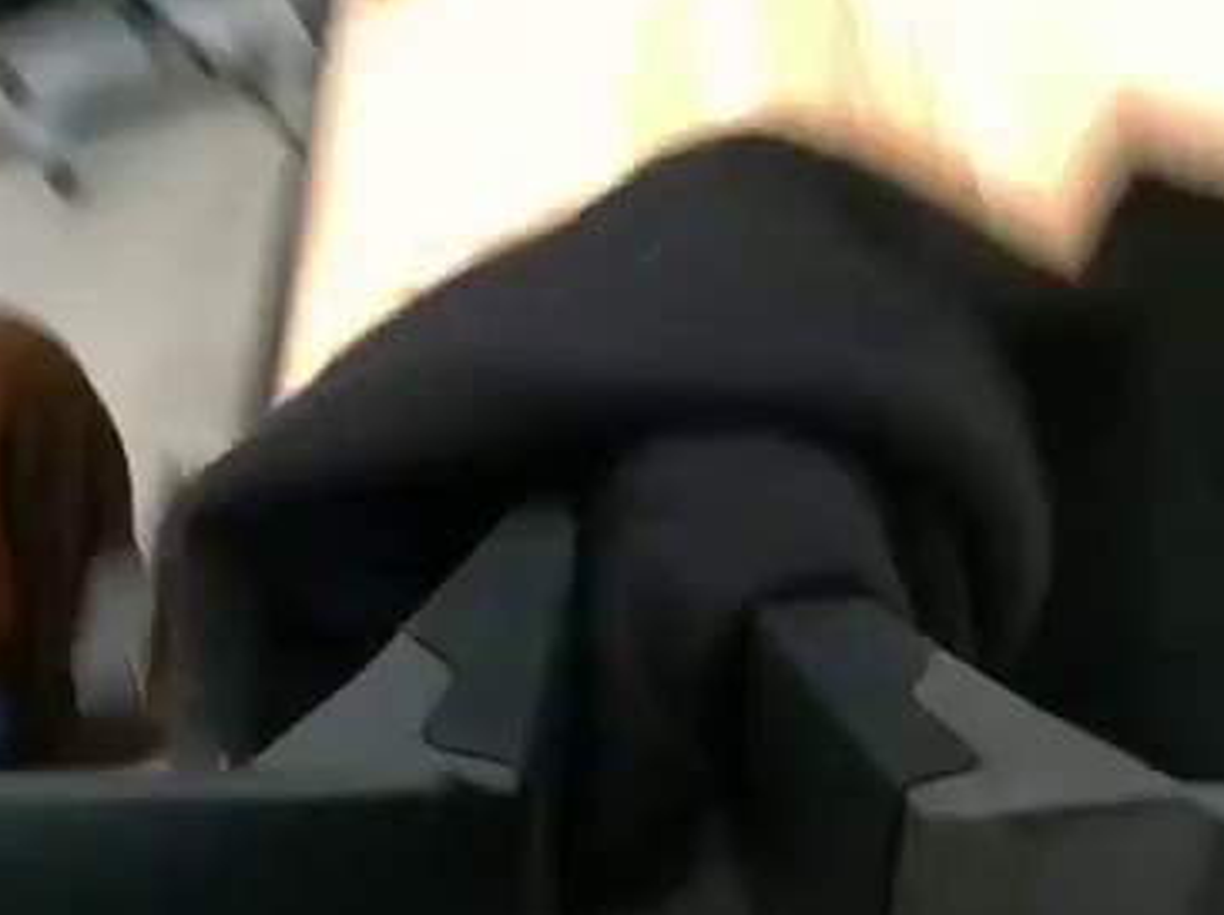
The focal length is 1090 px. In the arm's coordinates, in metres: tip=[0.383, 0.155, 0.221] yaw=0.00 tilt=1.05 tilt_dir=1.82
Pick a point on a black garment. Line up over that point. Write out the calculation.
Black garment: at (692, 531)
Spot straight below the gripper: (637, 547)
Offset right in the image ≈ 0.009 m
Offset up in the image ≈ -0.006 m
Image right, in the arm's axes = (cos(yaw), sin(yaw)) = (cos(0.00), sin(0.00)) = (1.000, 0.000)
Image up, in the arm's axes = (-sin(yaw), cos(yaw)) = (0.000, 1.000)
Move = offset right * image right + offset up * image up = 0.009 * (1.000, 0.000) + (-0.006) * (0.000, 1.000) = (0.009, -0.006) m
New position = tip + move = (0.383, 0.155) + (0.009, -0.006) = (0.392, 0.149) m
Length of the move = sqrt(0.009^2 + (-0.006)^2) = 0.011 m
Lined up before the move (within 0.02 m)? 0.011 < 0.02, so yes
